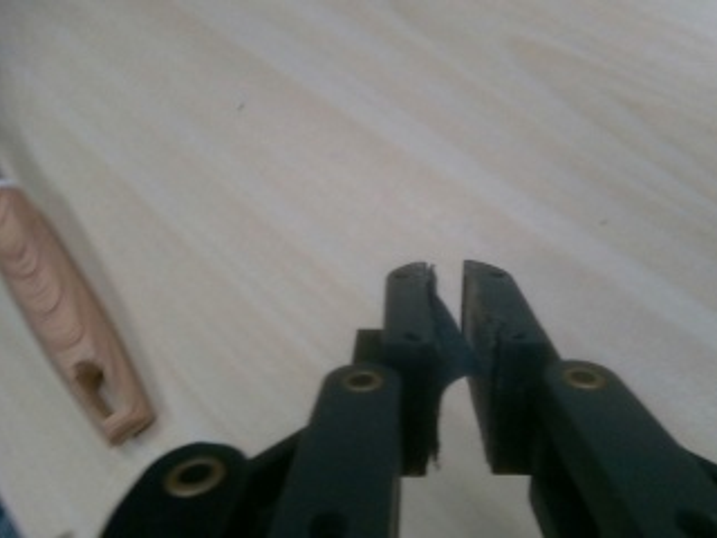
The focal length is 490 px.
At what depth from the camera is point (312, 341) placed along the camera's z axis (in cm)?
21.3

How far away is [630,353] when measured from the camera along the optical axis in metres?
0.171

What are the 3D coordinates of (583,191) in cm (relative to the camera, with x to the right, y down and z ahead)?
(9.3, -3.2, 19.4)

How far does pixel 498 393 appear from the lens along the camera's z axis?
7.5cm

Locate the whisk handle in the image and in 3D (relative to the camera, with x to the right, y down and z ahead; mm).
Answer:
[48,292], at (-154, 12, 256)

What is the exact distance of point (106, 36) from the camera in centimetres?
31.7

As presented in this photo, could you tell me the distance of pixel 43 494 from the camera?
0.776 feet

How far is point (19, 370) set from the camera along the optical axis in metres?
0.261

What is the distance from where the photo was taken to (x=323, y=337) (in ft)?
0.695

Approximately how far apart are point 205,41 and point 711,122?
0.264 m

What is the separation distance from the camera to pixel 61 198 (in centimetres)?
28.7

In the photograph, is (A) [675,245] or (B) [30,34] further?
(B) [30,34]

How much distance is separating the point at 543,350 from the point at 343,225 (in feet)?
0.522

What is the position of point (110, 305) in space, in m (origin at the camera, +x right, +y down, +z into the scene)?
(-0.122, 0.018, 0.253)

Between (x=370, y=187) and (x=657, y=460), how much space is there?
7.36 inches

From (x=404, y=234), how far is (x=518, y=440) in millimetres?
144

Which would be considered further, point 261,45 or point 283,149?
point 261,45

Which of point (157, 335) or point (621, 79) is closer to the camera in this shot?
point (621, 79)
